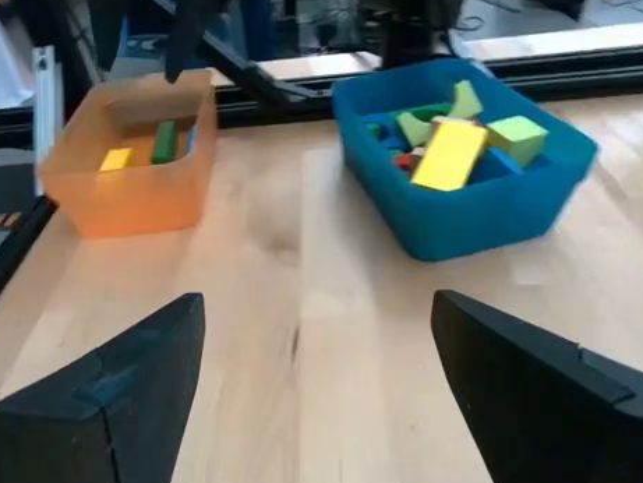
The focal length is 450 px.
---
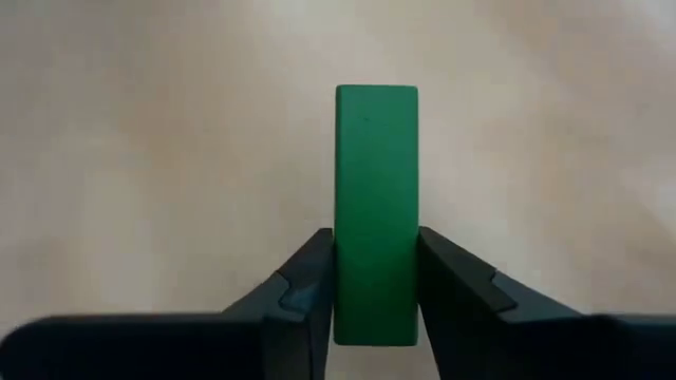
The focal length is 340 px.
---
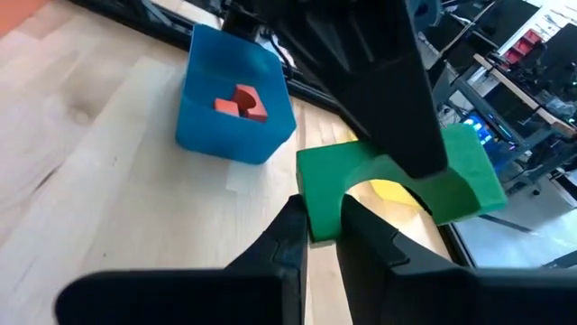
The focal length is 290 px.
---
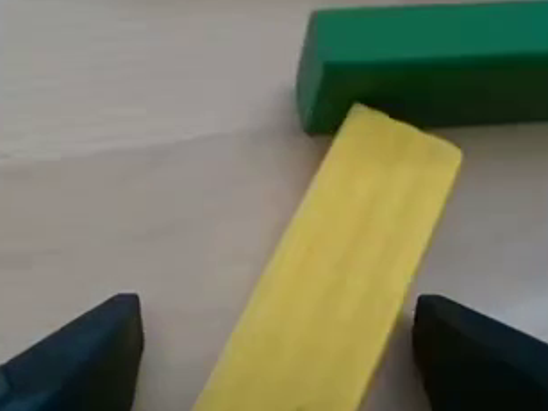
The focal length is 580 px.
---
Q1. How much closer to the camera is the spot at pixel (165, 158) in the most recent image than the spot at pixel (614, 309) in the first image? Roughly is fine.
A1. 6 in

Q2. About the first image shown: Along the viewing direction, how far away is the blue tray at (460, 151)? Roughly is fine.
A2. 12 in

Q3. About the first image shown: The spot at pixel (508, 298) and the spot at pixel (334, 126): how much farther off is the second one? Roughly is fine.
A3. 7 in

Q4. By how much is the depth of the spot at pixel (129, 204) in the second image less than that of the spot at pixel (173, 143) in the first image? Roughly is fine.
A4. 10 in

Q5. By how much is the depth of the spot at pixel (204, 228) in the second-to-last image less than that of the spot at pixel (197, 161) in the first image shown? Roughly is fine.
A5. 3 in

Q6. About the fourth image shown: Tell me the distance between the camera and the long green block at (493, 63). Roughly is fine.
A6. 5 in

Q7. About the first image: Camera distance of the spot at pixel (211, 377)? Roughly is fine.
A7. 11 in

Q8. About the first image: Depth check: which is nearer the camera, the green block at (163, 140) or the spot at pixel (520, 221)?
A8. The spot at pixel (520, 221)

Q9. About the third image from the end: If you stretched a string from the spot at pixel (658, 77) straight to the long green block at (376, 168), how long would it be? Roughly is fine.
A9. 6 in

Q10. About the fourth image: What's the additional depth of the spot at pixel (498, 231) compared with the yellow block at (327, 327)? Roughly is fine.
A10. 1 in

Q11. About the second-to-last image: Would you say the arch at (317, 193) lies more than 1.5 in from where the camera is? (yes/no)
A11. Yes

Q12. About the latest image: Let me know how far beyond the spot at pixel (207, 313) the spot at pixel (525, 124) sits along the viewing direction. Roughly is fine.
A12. 1 in

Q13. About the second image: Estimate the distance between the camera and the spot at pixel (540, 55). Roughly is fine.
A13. 6 in

